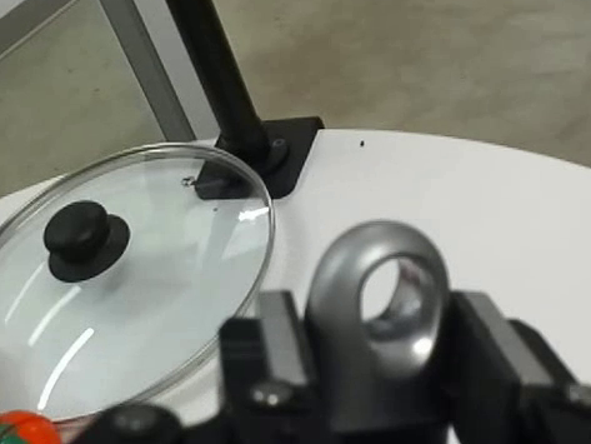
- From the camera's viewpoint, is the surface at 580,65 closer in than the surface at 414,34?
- Yep.
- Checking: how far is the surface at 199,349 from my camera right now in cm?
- ~55.6 cm.
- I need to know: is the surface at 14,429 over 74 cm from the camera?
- Nope.
